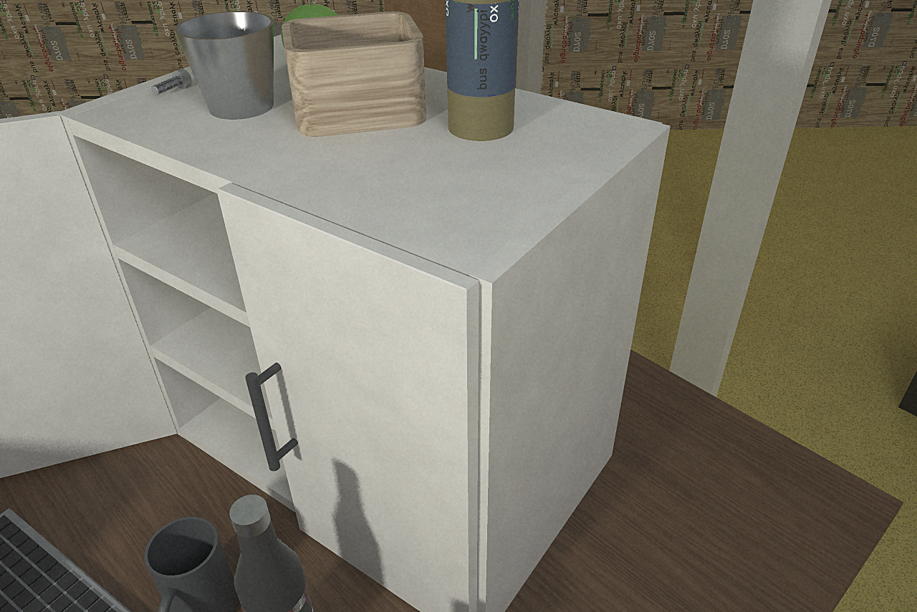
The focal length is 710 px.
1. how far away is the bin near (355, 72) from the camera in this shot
613 millimeters
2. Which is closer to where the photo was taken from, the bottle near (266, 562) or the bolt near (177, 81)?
the bottle
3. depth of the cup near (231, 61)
632 millimeters
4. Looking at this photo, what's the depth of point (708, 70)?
3031 millimeters
